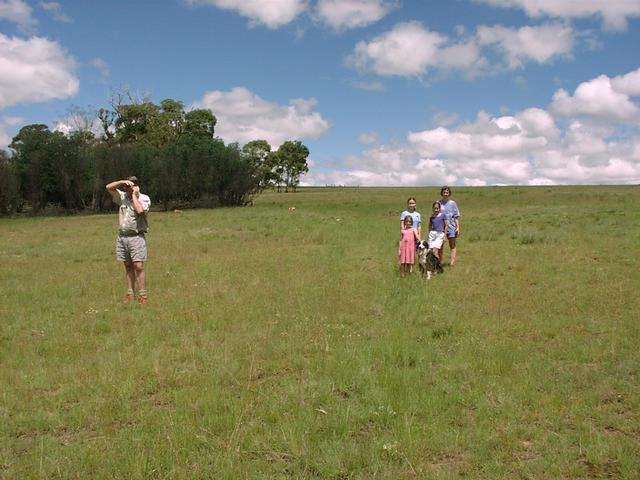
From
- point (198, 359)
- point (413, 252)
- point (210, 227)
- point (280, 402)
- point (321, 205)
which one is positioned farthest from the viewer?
point (321, 205)

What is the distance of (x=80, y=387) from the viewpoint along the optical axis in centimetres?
512

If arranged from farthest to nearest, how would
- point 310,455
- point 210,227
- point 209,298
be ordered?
point 210,227
point 209,298
point 310,455

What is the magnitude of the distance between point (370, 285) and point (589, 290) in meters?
4.28

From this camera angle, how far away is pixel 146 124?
6369 cm

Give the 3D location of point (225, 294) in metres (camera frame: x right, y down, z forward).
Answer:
(-1.93, 1.11, 9.55)

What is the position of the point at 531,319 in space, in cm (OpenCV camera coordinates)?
(329, 124, 727)

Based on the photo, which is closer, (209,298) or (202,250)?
(209,298)

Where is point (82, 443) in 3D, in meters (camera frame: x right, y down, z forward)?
(-2.07, 1.78, 4.08)

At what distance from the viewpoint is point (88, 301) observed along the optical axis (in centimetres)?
925

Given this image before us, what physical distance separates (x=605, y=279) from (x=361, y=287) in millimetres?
5108

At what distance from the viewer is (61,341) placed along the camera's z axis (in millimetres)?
6750

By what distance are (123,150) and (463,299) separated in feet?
152

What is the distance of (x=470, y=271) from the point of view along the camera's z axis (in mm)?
11523

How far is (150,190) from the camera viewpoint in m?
47.9

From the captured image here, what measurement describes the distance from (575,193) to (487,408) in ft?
167

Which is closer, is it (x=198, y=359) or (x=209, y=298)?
(x=198, y=359)

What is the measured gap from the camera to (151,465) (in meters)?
3.69

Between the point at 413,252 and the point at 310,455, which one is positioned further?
the point at 413,252

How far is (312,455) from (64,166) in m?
47.7

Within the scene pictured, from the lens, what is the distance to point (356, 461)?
3.68 meters

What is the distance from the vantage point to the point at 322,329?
23.0 ft

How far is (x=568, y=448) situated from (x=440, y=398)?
118 centimetres
